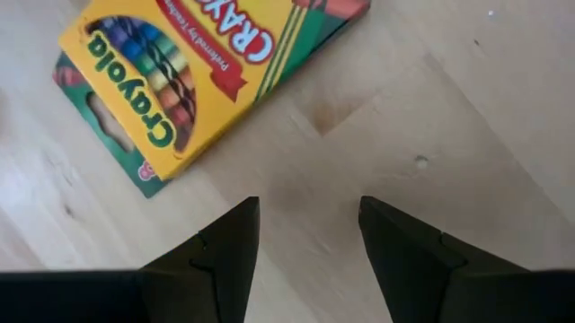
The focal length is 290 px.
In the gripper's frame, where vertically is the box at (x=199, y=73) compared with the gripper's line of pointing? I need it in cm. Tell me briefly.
Should be 4.8 cm up.
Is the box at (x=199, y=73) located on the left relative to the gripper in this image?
Yes
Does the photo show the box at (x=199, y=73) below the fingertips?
No.
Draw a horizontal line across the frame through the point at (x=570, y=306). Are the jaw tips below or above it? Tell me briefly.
The jaw tips appear above the point at (x=570, y=306) in the frame.
